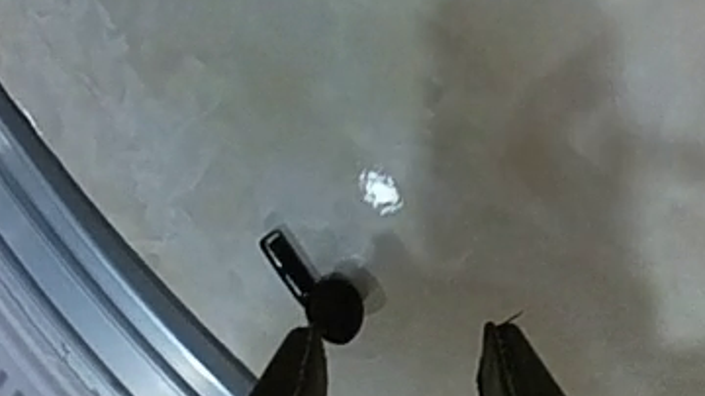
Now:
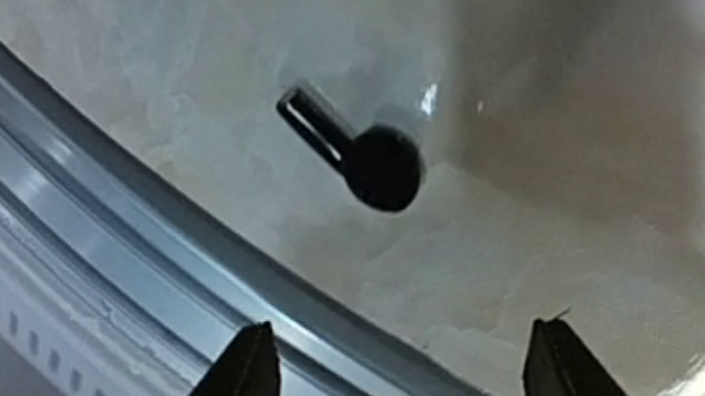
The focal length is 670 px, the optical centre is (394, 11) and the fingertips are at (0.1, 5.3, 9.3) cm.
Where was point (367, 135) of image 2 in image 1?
[327, 279]
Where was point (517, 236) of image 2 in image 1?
[427, 372]
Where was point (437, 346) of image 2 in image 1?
out of view
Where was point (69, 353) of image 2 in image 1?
[18, 377]
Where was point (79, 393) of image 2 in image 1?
out of view
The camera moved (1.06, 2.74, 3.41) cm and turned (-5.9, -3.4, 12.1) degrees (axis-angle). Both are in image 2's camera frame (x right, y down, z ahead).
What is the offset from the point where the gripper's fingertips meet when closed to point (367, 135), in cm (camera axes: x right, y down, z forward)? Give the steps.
Match in image 1: (327, 279)
Lens distortion: too large to triangulate
Depth by eye: about 13.3 cm
Right of the camera = (x - centre x) * depth / focal length = (367 - 394) * 13.3 / 670 = -0.5 cm
Down from the camera = (y - centre y) * depth / focal length = (135 - 11) * 13.3 / 670 = 2.5 cm
Offset = (right, down, depth) - fingertips = (-0.5, 2.5, 13.3) - (0.1, 5.3, 9.3) = (-0.6, -2.8, 4.0) cm
If I closed now, would that point be between the fingertips? no
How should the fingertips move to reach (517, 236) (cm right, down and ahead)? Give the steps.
Match in image 1: (427, 372)
Lens distortion: too large to triangulate
Depth by eye: about 12.8 cm
Right of the camera: about 2.5 cm
Down from the camera: about 4.5 cm
Offset = (right, down, depth) - fingertips = (2.5, 4.5, 12.8) - (0.1, 5.3, 9.3) = (2.4, -0.8, 3.5) cm
If I closed now, would that point be between the fingertips? no
